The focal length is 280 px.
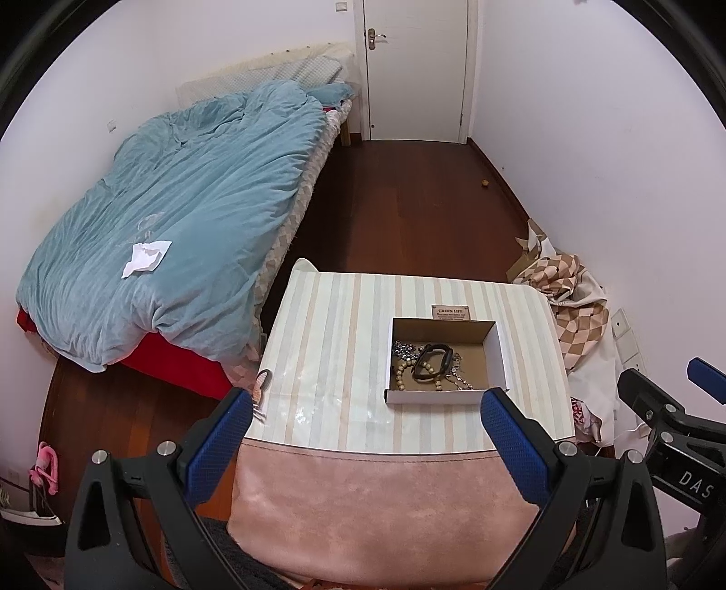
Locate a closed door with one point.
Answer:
(415, 68)

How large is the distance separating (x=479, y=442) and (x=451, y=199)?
4.882 feet

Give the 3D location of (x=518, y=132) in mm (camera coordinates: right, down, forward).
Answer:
(902, -1026, 1210)

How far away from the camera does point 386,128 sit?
6.691ft

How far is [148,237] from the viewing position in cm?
53.6

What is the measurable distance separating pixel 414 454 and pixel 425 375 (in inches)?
5.05

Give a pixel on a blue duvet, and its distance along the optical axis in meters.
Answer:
[182, 204], 0.603 meters

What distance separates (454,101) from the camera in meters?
1.759

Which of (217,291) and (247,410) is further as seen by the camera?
(217,291)

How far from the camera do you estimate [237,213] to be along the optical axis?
0.530 metres

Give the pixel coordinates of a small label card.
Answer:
(450, 312)

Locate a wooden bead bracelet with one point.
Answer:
(399, 375)

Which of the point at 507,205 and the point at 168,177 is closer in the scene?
the point at 168,177

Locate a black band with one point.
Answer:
[434, 361]

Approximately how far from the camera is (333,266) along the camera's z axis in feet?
4.061

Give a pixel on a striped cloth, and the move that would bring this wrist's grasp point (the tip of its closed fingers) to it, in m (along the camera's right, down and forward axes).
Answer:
(336, 345), offset (-0.050, 0.032, 0.358)

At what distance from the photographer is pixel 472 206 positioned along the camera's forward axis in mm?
1485

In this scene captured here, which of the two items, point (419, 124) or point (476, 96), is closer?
point (476, 96)

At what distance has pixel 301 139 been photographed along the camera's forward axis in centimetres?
82.6

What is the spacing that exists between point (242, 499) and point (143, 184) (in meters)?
1.264

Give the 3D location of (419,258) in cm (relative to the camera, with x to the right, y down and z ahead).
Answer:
(24.9, -22.5, 124.5)

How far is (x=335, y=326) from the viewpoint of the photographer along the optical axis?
51.1 centimetres

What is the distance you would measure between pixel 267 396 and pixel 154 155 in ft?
5.303
